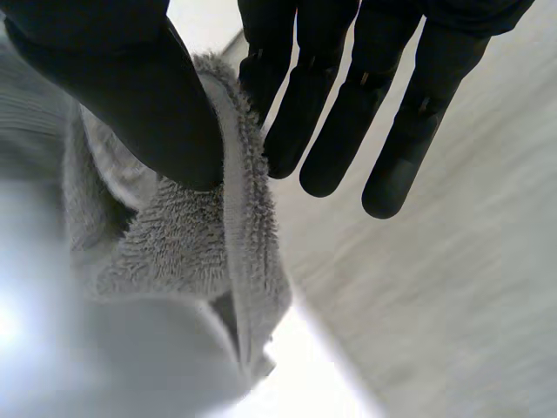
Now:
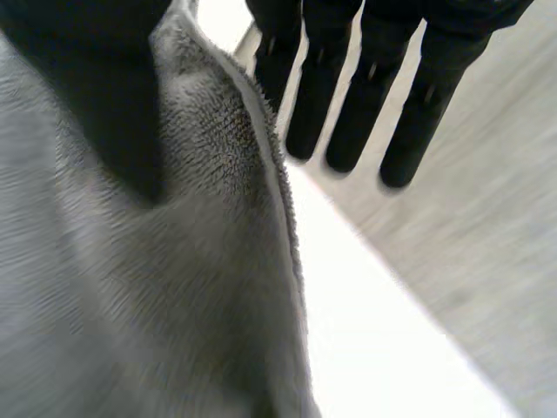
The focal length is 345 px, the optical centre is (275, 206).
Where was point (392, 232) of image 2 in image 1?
[334, 293]
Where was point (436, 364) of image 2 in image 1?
out of view
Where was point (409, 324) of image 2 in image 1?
[344, 403]
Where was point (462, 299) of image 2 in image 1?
[405, 376]
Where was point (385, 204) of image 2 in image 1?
[329, 260]
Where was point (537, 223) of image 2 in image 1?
[484, 294]
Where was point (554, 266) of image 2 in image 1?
[501, 343]
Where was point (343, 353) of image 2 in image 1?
out of view
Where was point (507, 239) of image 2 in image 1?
[454, 310]
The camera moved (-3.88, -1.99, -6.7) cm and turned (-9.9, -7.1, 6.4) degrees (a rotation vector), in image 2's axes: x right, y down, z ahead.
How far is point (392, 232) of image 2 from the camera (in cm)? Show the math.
In image 1: (334, 293)
Lens distortion: small
With the camera's turn undone = (334, 293) rotated by (9.9, 7.1, -6.4) degrees = (383, 224)
Parallax in x = 383 - 392 = -9 px, too small to triangulate
Depth by eye ≈ 67.4 cm
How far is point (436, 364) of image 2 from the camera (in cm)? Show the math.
In image 1: out of view, so can't triangulate
Depth by eye ≈ 53.9 cm
